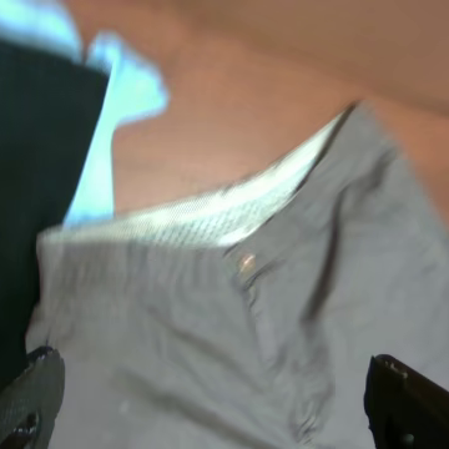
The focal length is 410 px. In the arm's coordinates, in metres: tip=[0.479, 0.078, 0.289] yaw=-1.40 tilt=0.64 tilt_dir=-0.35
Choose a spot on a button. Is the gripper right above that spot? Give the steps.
Button: pixel (247, 261)
Spot straight below the gripper: (102, 286)
Gap right in the picture ≈ 0.147 m
Gap up in the picture ≈ 0.025 m
Picture right, in the arm's axes = (cos(yaw), sin(yaw)) = (cos(-1.40), sin(-1.40)) = (0.170, -0.985)
Picture up, in the arm's axes = (-sin(yaw), cos(yaw)) = (0.985, 0.170)
Move = gap right * picture right + gap up * picture up = 0.147 * (0.170, -0.985) + 0.025 * (0.985, 0.170) = (0.050, -0.141) m
New position = tip + move = (0.479, 0.078) + (0.050, -0.141) = (0.529, -0.063) m
Distance to move = sqrt(0.050^2 + (-0.141)^2) = 0.150 m
Lined up (within 0.02 m)? 0.150 >= 0.02, so no
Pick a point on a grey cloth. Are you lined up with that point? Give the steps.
Grey cloth: pixel (217, 336)
Spot straight below the gripper: (102, 286)
Gap right in the picture ≈ 0.114 m
Gap up in the picture ≈ -0.051 m
Picture right, in the arm's axes = (cos(yaw), sin(yaw)) = (cos(-1.40), sin(-1.40)) = (0.170, -0.985)
Picture up, in the arm's axes = (-sin(yaw), cos(yaw)) = (0.985, 0.170)
Move = gap right * picture right + gap up * picture up = 0.114 * (0.170, -0.985) + (-0.051) * (0.985, 0.170) = (-0.031, -0.121) m
New position = tip + move = (0.479, 0.078) + (-0.031, -0.121) = (0.448, -0.043) m
Distance to move = sqrt((-0.031)^2 + (-0.121)^2) = 0.125 m
Lined up (within 0.02 m)? 0.125 >= 0.02, so no
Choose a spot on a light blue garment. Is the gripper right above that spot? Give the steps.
Light blue garment: pixel (29, 23)
Spot straight below the gripper: (102, 286)
Gap right in the picture ≈ -0.072 m
Gap up in the picture ≈ 0.234 m
Picture right, in the arm's axes = (cos(yaw), sin(yaw)) = (cos(-1.40), sin(-1.40)) = (0.170, -0.985)
Picture up, in the arm's axes = (-sin(yaw), cos(yaw)) = (0.985, 0.170)
Move = gap right * picture right + gap up * picture up = -0.072 * (0.170, -0.985) + 0.234 * (0.985, 0.170) = (0.218, 0.111) m
New position = tip + move = (0.479, 0.078) + (0.218, 0.111) = (0.697, 0.189) m
Distance to move = sqrt(0.218^2 + 0.111^2) = 0.245 m
Lined up (within 0.02 m)? 0.245 >= 0.02, so no
